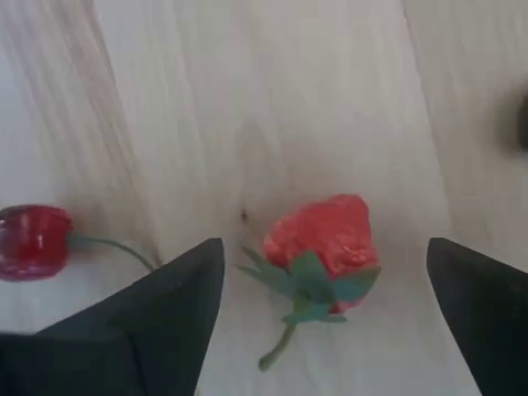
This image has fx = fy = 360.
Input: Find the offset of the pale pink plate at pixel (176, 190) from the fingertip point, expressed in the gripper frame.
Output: This photo doesn't show any pale pink plate.
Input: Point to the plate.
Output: There isn't a plate in this view.
Input: Find the red toy strawberry. Give the pixel, then the depth in cm.
Output: (317, 252), 8.9 cm
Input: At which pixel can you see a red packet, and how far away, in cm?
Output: I can't tell, because I don't see any red packet.
Input: At which pixel can you see the cherry, and how far away, in cm?
Output: (24, 242), 9.8 cm
